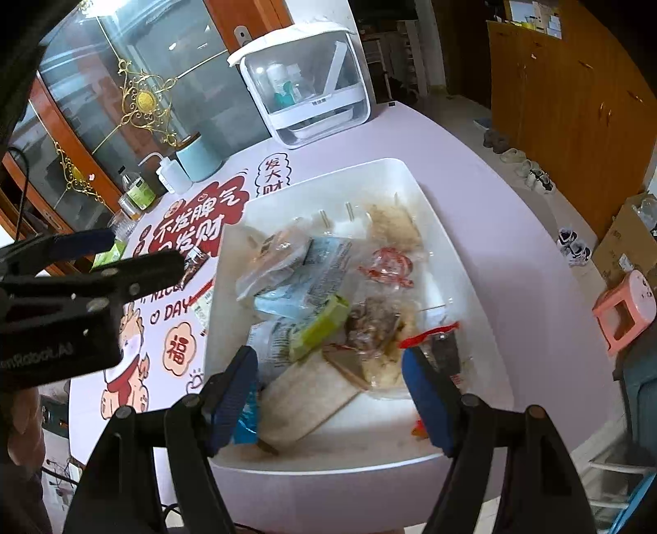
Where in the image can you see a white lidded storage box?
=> (312, 86)
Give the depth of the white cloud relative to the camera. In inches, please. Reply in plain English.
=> I can't find the white cloud in this picture.
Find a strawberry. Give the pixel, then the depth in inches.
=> I can't answer that: there isn't a strawberry in the photo.
